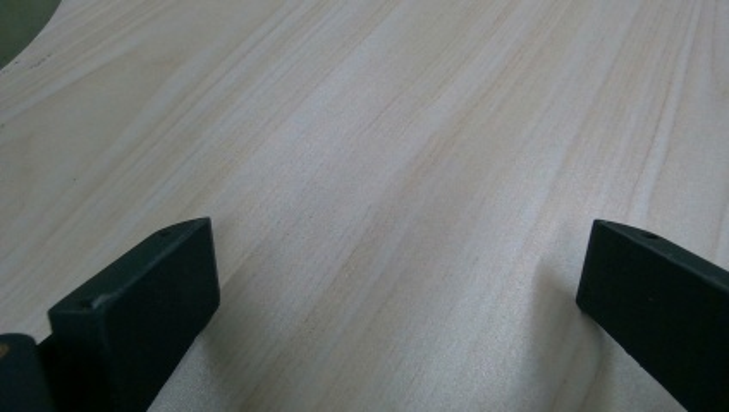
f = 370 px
The distance from the camera to pixel column 667, row 28 is 14.5 centimetres.
For pixel column 121, row 59 versus pixel column 55, row 212, the deeper object is pixel column 121, row 59.
The scene depth at pixel column 664, row 212 is 10.9 centimetres.
